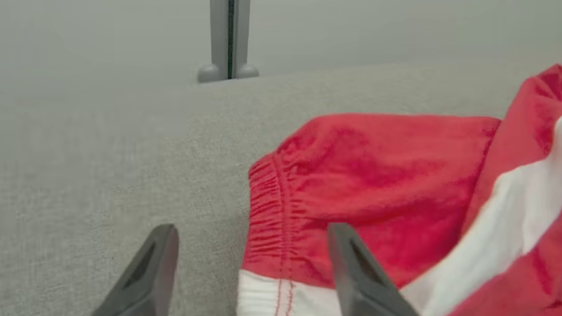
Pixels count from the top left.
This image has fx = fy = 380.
Depth-wise, which is further back, the spot at pixel (x=74, y=203) or the spot at pixel (x=448, y=240)?
the spot at pixel (x=74, y=203)

What is the depth value of the spot at pixel (x=404, y=253)? A rough figure will do.
15 cm

How far is the spot at pixel (x=114, y=146) from me, looking through this camera? A rough figure will do.
27 cm

